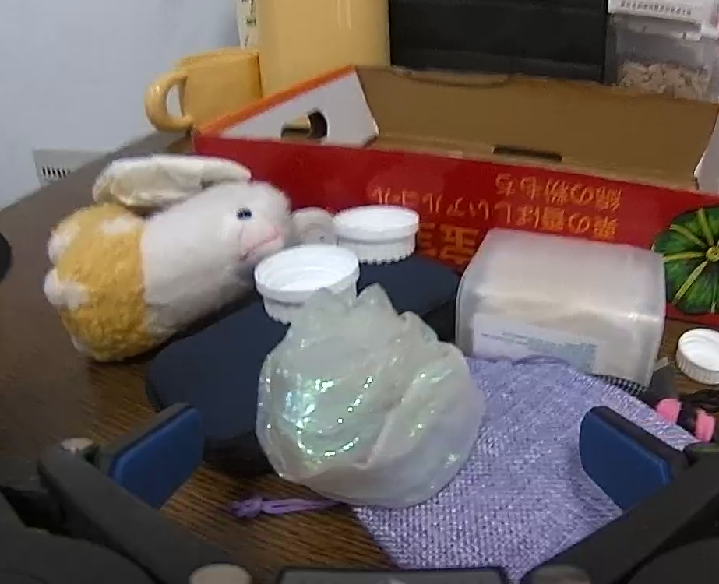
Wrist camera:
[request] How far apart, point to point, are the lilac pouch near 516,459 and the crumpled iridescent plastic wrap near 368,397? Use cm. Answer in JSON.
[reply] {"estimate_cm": 6.3}
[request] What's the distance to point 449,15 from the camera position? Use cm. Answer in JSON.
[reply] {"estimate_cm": 58.7}
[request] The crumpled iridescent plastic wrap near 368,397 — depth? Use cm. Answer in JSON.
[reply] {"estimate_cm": 13.9}
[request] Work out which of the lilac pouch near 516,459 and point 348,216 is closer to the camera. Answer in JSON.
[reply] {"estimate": "lilac pouch near 516,459"}
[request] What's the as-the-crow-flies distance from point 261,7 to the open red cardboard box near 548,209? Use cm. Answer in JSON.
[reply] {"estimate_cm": 41.6}
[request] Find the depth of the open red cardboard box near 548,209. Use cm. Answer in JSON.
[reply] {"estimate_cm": 25.9}
